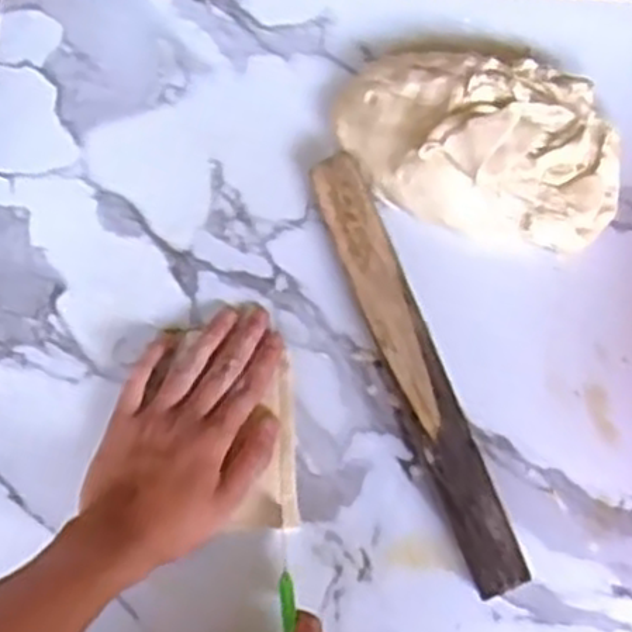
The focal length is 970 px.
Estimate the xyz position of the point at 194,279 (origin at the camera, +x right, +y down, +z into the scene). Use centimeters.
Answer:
(-8.2, -2.5, 65.4)

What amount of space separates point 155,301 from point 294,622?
22.9cm

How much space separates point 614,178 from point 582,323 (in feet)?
0.34

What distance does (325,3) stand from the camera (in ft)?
2.40

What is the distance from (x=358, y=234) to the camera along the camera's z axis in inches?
25.70

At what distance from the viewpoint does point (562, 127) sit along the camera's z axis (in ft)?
2.19

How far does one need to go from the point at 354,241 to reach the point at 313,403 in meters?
0.11

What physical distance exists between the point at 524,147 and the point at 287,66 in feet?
0.61

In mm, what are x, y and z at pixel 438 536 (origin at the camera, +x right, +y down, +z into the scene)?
(78, 141, 617)

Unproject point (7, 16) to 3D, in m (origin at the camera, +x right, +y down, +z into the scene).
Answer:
(-0.227, -0.221, 0.711)

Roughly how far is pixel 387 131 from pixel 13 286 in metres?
0.28

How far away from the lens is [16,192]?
666 millimetres

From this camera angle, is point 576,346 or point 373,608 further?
point 576,346

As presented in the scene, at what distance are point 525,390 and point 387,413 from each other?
3.87 inches

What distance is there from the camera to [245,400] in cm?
61.6

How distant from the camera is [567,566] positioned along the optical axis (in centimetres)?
62.2

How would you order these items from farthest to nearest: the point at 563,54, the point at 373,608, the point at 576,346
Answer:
1. the point at 563,54
2. the point at 576,346
3. the point at 373,608

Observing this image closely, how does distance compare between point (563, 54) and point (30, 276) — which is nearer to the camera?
point (30, 276)

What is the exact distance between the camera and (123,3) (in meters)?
0.72

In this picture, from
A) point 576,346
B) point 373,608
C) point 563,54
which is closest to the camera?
point 373,608

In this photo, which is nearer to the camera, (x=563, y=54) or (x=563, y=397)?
(x=563, y=397)

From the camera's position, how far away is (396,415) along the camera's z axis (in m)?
0.64

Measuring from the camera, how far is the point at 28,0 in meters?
0.71
